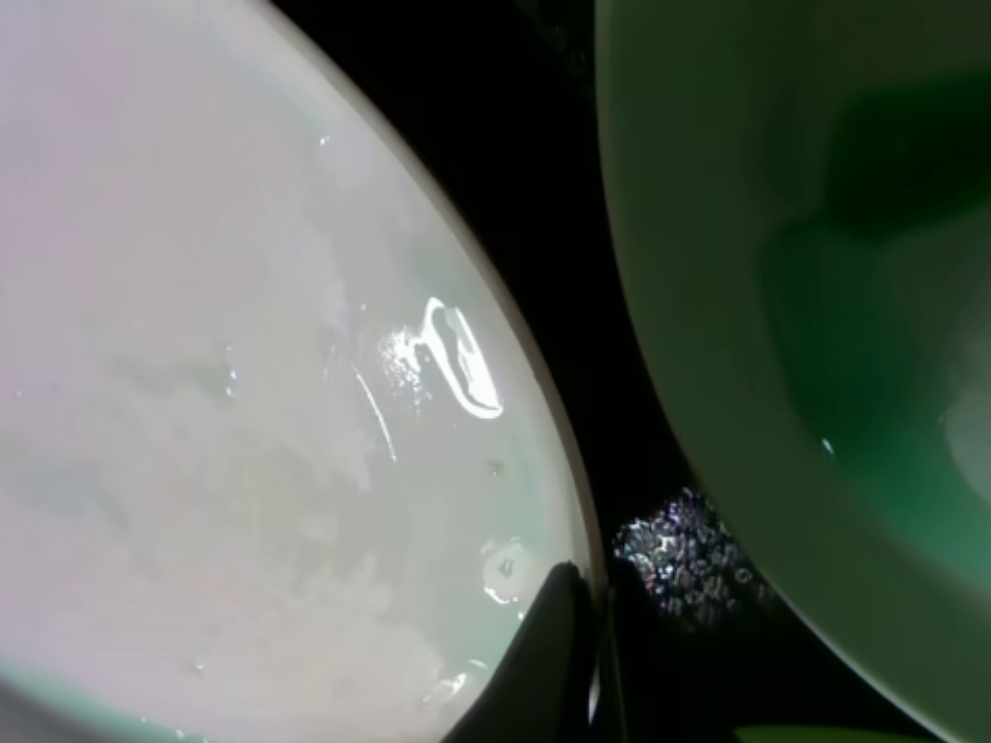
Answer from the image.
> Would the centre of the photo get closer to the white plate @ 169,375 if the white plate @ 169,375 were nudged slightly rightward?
yes
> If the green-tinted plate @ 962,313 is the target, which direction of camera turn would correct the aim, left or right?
right
